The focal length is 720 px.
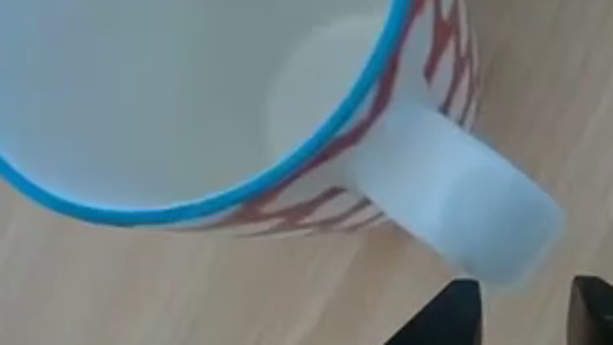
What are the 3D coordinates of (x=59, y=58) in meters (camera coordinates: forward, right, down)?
(0.131, -0.040, -0.019)

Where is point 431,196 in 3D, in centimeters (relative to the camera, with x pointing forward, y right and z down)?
(11.0, 1.9, 0.4)

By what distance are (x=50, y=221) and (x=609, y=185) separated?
17.7 cm

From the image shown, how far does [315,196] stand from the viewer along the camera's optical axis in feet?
0.391

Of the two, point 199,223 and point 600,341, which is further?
point 199,223

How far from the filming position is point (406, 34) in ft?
0.343

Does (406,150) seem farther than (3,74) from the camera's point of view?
No

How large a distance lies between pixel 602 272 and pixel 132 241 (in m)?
0.204

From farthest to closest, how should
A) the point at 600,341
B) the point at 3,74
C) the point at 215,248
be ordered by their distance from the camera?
the point at 215,248
the point at 3,74
the point at 600,341

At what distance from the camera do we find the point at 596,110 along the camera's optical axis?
0.188 metres

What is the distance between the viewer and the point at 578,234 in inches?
7.29

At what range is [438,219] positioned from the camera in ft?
0.363

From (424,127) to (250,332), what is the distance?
12.7cm

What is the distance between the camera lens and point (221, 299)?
0.225 metres

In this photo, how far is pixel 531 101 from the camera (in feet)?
0.643

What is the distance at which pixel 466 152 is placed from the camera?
0.356ft

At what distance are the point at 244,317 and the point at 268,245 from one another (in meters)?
0.022

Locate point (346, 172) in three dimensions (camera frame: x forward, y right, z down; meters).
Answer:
(0.118, 0.007, 0.000)

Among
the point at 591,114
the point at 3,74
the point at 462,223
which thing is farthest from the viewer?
the point at 591,114

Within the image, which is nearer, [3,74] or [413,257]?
[3,74]

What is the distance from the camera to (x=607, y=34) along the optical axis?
0.623 feet

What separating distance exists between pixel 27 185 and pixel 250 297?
10.5 cm

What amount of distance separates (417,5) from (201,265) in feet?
0.468
